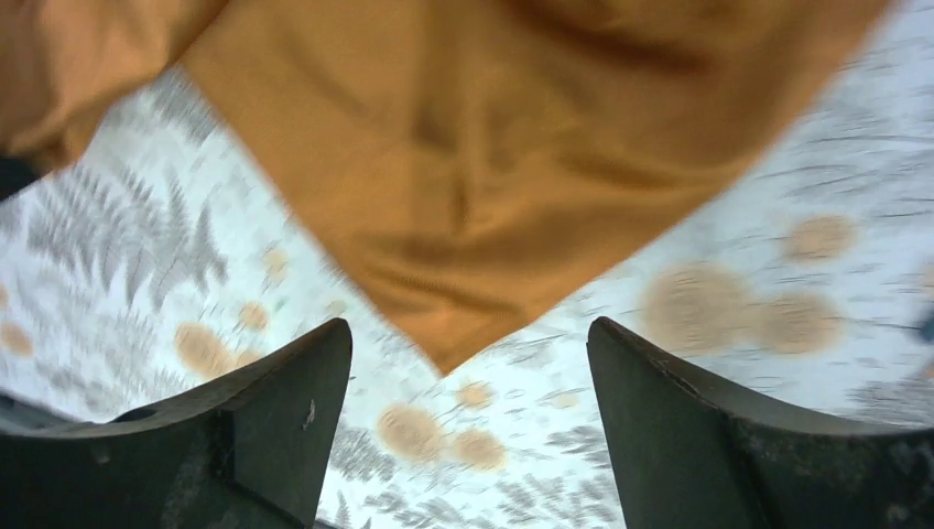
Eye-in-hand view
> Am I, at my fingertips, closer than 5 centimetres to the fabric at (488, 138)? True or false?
false
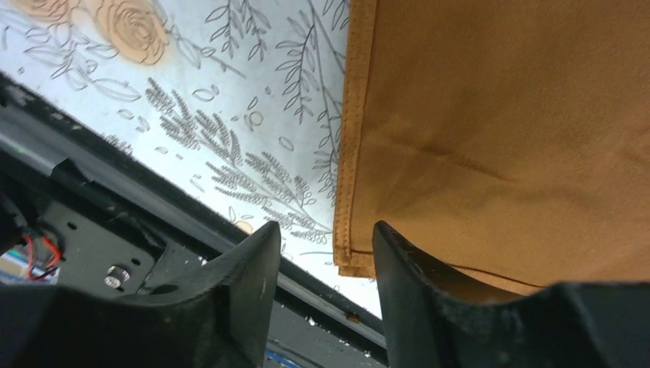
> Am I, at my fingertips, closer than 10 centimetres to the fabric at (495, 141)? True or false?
true
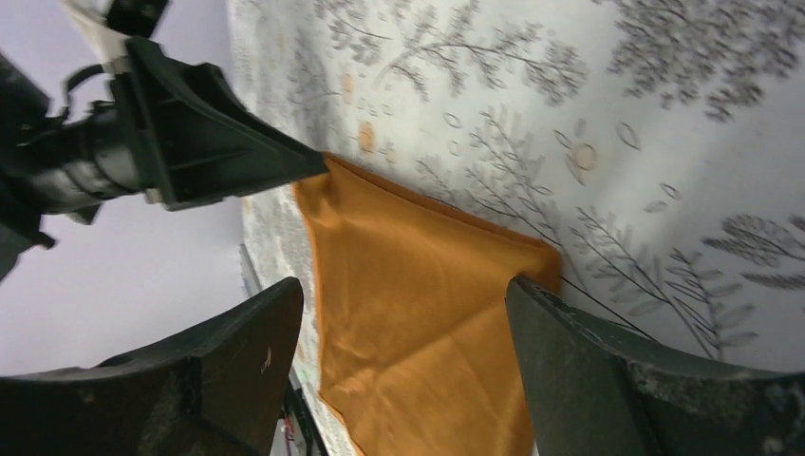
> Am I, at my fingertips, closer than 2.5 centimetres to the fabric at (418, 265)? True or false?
false
